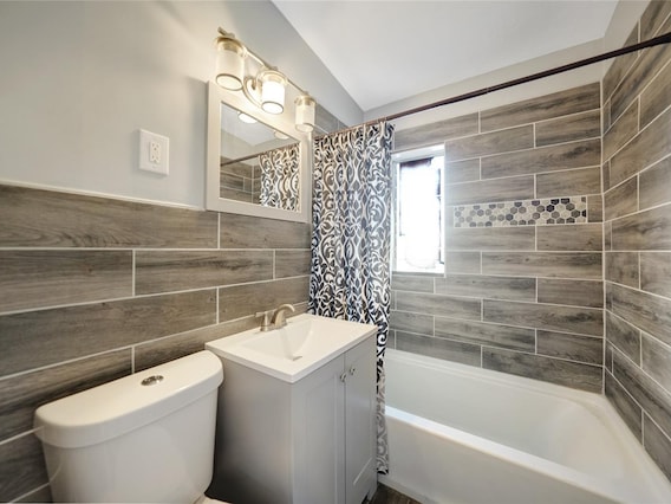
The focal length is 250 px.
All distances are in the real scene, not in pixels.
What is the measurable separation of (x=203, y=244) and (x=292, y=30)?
4.44ft

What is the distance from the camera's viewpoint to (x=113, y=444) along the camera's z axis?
600mm

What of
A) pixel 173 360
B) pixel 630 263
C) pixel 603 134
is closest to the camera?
pixel 173 360

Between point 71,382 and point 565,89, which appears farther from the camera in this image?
point 565,89

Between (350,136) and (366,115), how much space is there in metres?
0.93

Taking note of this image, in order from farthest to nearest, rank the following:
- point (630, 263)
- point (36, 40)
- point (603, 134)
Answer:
point (603, 134) → point (630, 263) → point (36, 40)

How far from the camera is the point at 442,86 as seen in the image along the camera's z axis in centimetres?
190

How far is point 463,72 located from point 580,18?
1.95ft

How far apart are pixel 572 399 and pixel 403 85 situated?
234cm

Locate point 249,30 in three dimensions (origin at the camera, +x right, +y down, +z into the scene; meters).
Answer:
(-0.41, -1.08, 1.22)

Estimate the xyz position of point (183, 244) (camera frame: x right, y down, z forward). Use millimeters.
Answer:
(-576, -30, 965)

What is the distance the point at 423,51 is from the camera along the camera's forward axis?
1.56 m

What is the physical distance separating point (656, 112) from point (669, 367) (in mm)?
983

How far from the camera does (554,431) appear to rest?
142 centimetres

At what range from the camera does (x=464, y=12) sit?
130cm

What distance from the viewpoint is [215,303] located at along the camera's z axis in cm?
107

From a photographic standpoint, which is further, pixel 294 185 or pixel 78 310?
pixel 294 185

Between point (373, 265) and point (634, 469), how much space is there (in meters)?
1.32

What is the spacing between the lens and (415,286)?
1.99 meters

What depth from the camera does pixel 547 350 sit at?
5.14ft

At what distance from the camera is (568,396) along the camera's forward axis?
1.46m

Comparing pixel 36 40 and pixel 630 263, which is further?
pixel 630 263

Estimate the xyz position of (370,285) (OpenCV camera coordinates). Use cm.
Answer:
(20, 19, 140)
